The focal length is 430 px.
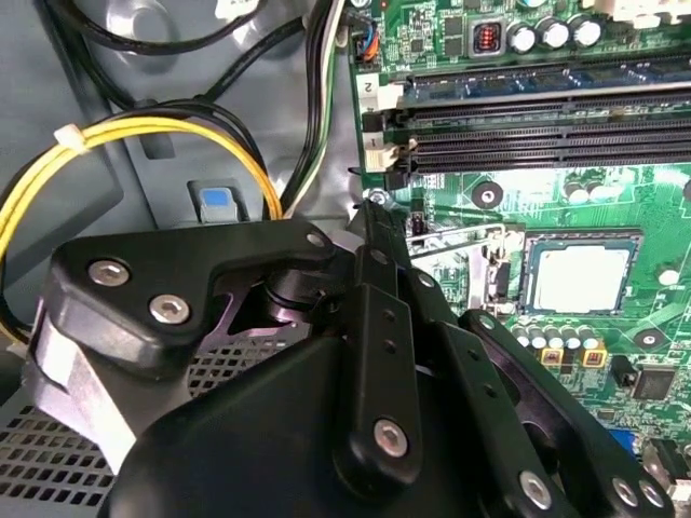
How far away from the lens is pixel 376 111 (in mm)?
145

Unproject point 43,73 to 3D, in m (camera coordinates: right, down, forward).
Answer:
(-0.109, -0.066, 0.153)

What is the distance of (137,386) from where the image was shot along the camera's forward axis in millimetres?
67

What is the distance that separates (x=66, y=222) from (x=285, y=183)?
0.285 ft

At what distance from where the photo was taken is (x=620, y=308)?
0.183m

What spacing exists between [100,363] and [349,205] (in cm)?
13.6

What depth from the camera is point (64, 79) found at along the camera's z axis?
0.162 metres

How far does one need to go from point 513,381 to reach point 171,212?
0.565 feet

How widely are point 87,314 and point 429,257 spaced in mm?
142

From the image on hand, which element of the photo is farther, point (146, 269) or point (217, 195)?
point (217, 195)

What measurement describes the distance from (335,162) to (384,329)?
109 mm

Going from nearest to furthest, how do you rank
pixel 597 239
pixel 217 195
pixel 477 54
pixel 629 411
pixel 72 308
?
pixel 72 308 < pixel 477 54 < pixel 597 239 < pixel 217 195 < pixel 629 411

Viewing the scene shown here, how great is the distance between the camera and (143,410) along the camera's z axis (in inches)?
2.55

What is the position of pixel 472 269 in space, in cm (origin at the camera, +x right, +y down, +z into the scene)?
(5.6, 0.5, 18.6)

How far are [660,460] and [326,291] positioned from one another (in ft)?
0.726

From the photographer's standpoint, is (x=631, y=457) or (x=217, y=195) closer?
(x=631, y=457)

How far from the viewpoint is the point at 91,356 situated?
68 mm

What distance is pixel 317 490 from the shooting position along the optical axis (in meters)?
0.058

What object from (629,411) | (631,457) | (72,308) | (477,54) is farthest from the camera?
(629,411)

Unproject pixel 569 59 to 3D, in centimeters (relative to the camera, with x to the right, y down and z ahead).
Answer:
(7.3, -6.4, 13.7)

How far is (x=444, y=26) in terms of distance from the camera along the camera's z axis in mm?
138

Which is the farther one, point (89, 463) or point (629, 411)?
point (629, 411)

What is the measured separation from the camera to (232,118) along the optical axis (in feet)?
0.417
